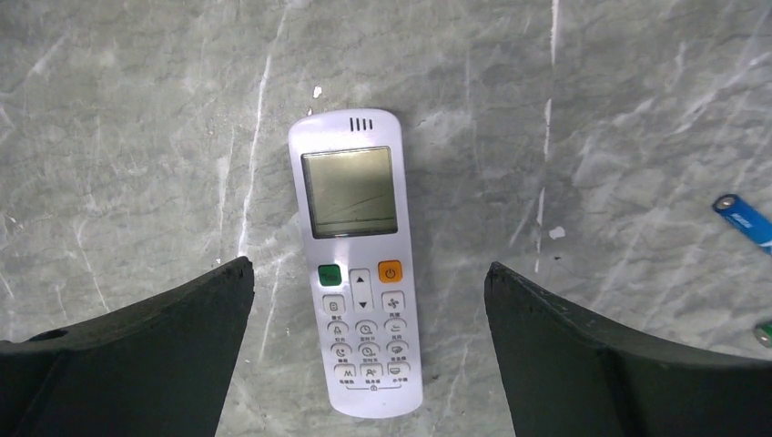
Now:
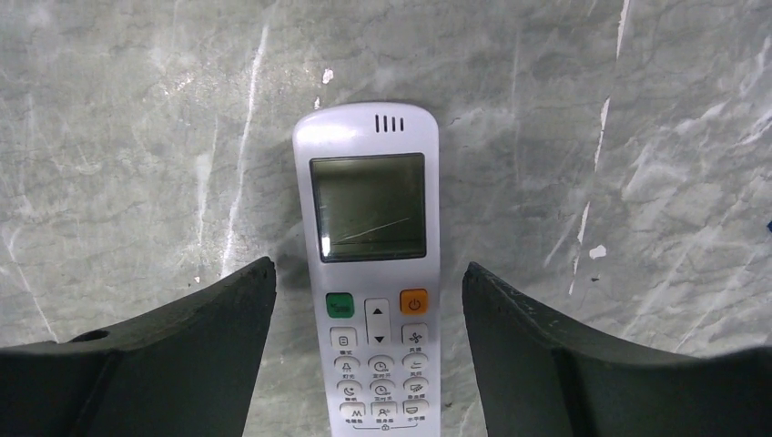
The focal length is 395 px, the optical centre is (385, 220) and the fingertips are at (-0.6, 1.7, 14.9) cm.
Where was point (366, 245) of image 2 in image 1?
[348, 224]
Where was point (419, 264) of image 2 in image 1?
[392, 239]
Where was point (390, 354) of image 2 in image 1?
[373, 319]
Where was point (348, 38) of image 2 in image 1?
[331, 62]
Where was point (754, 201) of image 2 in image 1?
[695, 183]
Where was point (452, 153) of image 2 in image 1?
[421, 149]
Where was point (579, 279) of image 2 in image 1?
[543, 257]
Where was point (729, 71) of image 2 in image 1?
[653, 71]
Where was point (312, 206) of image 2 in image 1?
[304, 193]
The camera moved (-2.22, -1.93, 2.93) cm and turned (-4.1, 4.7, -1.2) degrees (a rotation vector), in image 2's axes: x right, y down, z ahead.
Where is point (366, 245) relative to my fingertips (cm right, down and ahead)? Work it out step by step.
Match in image 1: (348, 224)
Lens distortion: small
Corrected for the turn = (348, 224) rotated by (4.1, -4.7, 1.2) degrees = (315, 194)
Shift in x = 315 - 366 = -51 px
Pixels from centre = 315 - 385 = -70 px
Depth = (focal length × move right - pixels from centre × move ahead) / shift = (395 × (-2.22) - (-70) × 2.93) / (-51) = (-876.9 - (-205.1)) / (-51) = -671.8 / (-51) = 13.2 cm
Right of the camera = (x - centre x) × depth / focal length = (366 - 385) × 13.2 / 395 = -0.6 cm
Down from the camera = (y - centre y) × depth / focal length = (245 - 220) × 13.2 / 395 = 0.8 cm
From the fingertips = (right, down, depth) - fingertips = (-0.6, 0.8, 13.2) - (-0.6, 1.7, 14.9) = (0.0, -0.9, -1.7) cm
Between the fingers? no
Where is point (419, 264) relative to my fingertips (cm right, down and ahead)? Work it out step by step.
Match in image 1: (392, 239)
Lens distortion: small
Corrected for the turn = (392, 239) rotated by (4.1, -4.7, 1.2) degrees = (359, 211)
Shift in x = 359 - 419 = -60 px
Pixels from centre = 359 - 385 = -26 px
Depth = (focal length × move right - pixels from centre × move ahead) / shift = (395 × (-2.22) - (-26) × 2.93) / (-60) = (-876.9 - (-76.18)) / (-60) = -800.72 / (-60) = 13.3 cm
Right of the camera = (x - centre x) × depth / focal length = (419 - 385) × 13.3 / 395 = 1.1 cm
Down from the camera = (y - centre y) × depth / focal length = (264 - 220) × 13.3 / 395 = 1.5 cm
From the fingertips = (right, down, depth) - fingertips = (1.1, 1.5, 13.3) - (-0.6, 1.7, 14.9) = (1.7, -0.2, -1.6) cm
Between the fingers? maybe
